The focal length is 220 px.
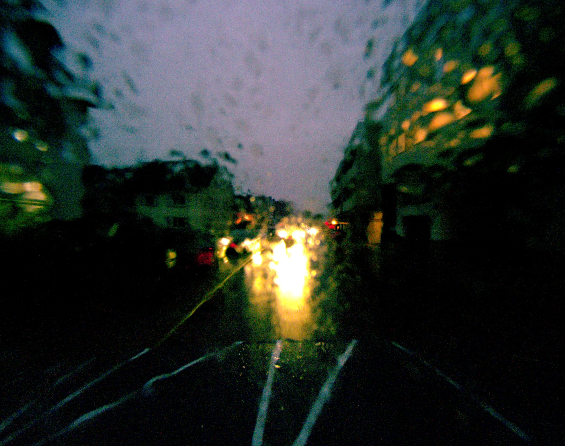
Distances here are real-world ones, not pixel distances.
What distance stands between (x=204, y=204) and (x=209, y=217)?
184cm

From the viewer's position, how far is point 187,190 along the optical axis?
2407 centimetres

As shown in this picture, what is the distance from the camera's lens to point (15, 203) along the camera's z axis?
7385mm

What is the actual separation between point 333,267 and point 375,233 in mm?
14488

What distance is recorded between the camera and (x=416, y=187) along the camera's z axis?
11914 mm

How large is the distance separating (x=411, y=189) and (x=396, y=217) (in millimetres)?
2714

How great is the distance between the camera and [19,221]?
380 inches

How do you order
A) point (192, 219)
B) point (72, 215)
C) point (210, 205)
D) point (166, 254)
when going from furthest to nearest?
1. point (210, 205)
2. point (192, 219)
3. point (72, 215)
4. point (166, 254)

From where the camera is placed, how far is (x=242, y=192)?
24.1m

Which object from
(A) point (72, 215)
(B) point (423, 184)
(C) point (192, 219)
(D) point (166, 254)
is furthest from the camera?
(C) point (192, 219)

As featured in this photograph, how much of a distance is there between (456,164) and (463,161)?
445 millimetres

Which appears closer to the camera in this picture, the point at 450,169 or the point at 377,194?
the point at 450,169

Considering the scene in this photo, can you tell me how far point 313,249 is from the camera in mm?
17009

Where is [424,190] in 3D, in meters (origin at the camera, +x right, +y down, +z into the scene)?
(7.08, -1.62, 11.28)

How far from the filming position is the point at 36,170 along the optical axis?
25.9 feet

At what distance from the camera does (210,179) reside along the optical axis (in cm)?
2472

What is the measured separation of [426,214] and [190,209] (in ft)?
70.5

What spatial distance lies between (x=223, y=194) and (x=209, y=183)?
17.9ft

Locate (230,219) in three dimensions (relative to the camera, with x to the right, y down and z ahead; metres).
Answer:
(-7.45, -0.52, 31.59)

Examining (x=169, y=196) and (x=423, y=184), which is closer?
(x=423, y=184)

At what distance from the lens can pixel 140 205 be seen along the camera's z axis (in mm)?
24869

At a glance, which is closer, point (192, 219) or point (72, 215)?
point (72, 215)

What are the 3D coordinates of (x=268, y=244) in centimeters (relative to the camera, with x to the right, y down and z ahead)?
(-143, 218, 2199)
